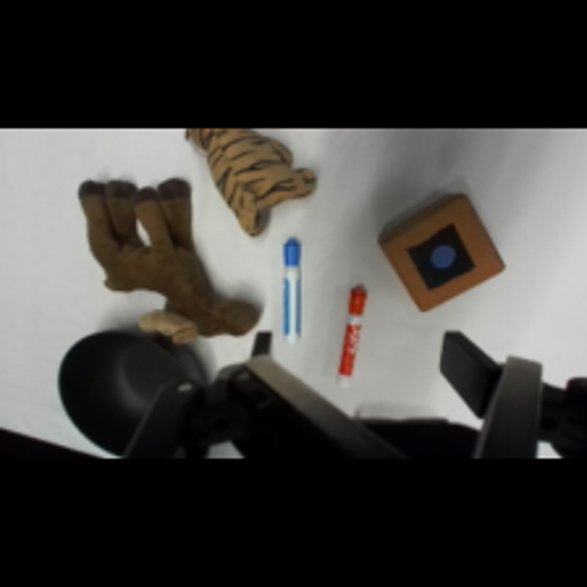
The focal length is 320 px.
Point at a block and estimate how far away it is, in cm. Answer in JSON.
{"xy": [444, 252], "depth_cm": 30.7}
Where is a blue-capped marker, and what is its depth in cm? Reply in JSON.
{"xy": [292, 305], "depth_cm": 36.6}
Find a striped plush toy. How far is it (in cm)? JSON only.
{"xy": [252, 171], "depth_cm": 27.7}
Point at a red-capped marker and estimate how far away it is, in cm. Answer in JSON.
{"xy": [360, 294], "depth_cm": 35.4}
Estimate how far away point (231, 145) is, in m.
0.285
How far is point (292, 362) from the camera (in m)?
0.402
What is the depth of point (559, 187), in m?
0.312
